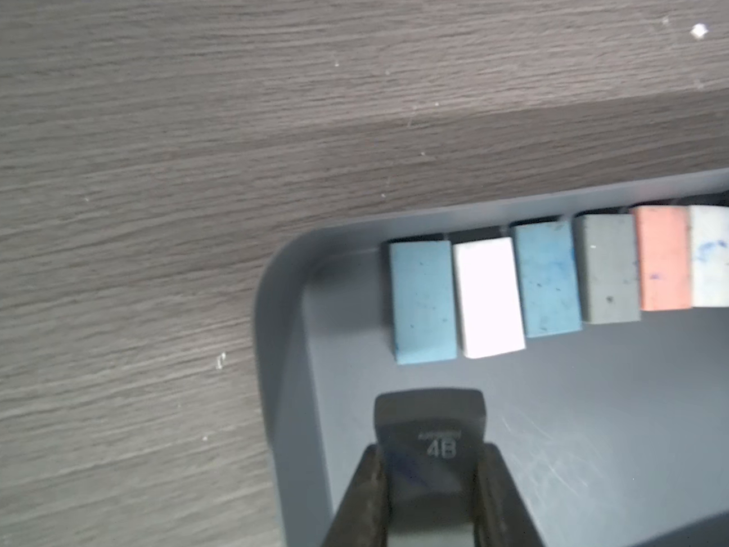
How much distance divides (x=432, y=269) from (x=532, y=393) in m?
0.07

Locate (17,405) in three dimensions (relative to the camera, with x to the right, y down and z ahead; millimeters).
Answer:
(-120, 43, 156)

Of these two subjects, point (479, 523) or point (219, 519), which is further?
point (219, 519)

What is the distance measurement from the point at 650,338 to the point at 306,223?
0.542 ft

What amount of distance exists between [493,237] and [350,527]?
0.377ft

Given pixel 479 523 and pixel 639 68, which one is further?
pixel 639 68

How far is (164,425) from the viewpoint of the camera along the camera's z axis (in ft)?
0.52

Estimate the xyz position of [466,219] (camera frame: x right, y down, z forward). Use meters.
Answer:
(0.038, -0.019, 0.133)

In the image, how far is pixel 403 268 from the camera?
146 millimetres

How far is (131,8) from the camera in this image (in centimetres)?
15.1

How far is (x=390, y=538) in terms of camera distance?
8.6 cm

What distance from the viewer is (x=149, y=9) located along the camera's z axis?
0.15 meters

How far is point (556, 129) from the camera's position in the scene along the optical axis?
15.8 centimetres

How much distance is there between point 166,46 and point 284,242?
81mm

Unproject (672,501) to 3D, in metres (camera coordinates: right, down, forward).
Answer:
(0.148, 0.103, 0.164)

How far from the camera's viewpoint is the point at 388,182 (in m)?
0.16

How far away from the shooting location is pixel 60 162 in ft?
0.50

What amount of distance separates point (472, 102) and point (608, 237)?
8.1 centimetres

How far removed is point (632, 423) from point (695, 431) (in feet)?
0.12

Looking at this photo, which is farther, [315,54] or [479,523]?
[315,54]

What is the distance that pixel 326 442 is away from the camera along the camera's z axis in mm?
157
